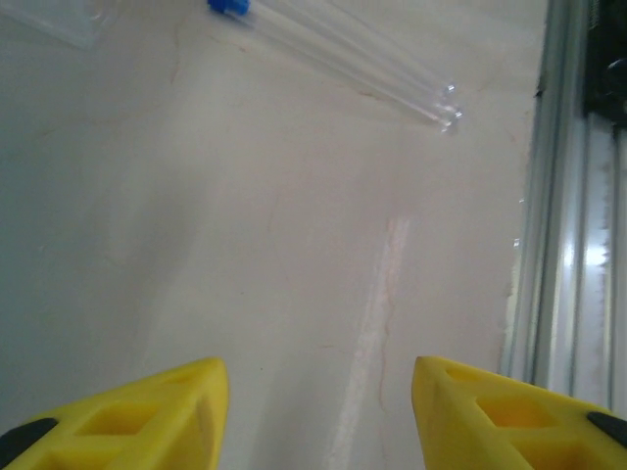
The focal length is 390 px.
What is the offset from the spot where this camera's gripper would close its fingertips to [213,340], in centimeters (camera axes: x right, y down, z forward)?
(-4.6, 1.1, 7.4)

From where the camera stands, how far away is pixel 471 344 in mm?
205

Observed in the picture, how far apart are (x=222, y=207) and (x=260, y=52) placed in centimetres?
9.5

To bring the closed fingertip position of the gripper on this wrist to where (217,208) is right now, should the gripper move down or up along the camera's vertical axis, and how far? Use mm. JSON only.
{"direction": "up", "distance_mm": 47}

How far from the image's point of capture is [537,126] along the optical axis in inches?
10.55

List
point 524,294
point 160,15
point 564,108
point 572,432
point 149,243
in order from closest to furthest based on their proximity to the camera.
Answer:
1. point 572,432
2. point 149,243
3. point 160,15
4. point 524,294
5. point 564,108

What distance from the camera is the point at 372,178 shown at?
0.703 ft

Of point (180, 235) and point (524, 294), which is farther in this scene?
point (524, 294)

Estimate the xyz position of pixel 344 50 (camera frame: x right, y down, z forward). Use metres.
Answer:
(0.018, -0.112, 0.233)

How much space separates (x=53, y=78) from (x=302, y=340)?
168 millimetres

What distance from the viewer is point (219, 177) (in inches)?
7.41

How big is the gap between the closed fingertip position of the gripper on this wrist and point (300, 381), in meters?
0.09

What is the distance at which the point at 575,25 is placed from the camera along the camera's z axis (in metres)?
0.31

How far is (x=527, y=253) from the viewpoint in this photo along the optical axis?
233mm

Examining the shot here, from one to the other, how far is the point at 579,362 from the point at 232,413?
0.20m

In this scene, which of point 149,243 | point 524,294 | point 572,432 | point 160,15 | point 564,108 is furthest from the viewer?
point 564,108

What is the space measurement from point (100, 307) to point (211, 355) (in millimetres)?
50

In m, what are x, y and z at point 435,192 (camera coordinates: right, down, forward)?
(0.071, -0.025, 0.225)

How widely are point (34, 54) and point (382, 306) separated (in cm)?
20.5

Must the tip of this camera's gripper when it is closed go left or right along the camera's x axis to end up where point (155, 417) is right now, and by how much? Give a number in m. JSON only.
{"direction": "left", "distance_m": 0.029}

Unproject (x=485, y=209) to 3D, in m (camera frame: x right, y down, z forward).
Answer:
(0.104, -0.015, 0.232)

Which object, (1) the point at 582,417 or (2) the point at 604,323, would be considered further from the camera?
(2) the point at 604,323

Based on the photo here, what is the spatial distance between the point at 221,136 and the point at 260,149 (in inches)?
0.79

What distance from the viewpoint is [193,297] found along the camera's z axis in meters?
0.17

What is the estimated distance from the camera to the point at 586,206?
0.857ft

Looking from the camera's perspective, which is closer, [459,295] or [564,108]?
[459,295]

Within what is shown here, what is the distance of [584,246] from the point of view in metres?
0.25
